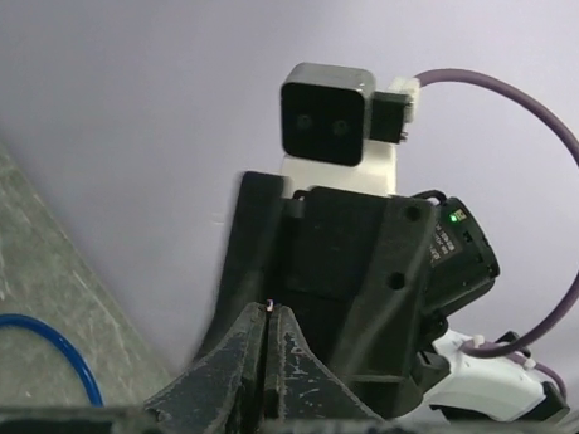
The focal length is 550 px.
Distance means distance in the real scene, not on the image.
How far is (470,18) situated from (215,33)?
360mm

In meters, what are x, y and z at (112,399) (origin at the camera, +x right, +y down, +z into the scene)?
(-0.222, 0.230, 0.670)

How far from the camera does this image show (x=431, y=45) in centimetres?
77.8

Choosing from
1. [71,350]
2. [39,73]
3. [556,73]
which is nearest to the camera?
[71,350]

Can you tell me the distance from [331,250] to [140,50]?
67.7 cm

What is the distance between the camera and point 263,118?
0.813 meters

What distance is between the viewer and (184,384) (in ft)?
0.289

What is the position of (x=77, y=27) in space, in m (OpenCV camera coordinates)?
(-0.315, -0.282, 0.825)

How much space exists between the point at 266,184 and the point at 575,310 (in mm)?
720

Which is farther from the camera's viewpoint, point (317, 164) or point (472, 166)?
point (472, 166)

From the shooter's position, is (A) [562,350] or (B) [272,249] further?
(A) [562,350]

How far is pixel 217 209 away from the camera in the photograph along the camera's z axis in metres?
0.835

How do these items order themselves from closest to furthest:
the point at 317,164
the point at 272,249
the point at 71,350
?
the point at 272,249
the point at 317,164
the point at 71,350

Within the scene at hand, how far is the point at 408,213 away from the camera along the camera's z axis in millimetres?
233

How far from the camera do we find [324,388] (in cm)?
8.6

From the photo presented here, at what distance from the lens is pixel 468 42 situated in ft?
2.533

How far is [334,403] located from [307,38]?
768mm

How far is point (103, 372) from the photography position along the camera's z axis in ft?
2.251

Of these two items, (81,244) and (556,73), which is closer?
(556,73)

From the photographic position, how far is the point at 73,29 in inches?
32.54

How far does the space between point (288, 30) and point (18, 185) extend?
17.47 inches

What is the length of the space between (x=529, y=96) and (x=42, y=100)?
719 millimetres

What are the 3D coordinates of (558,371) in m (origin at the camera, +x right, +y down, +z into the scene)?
(0.411, 0.237, 0.811)
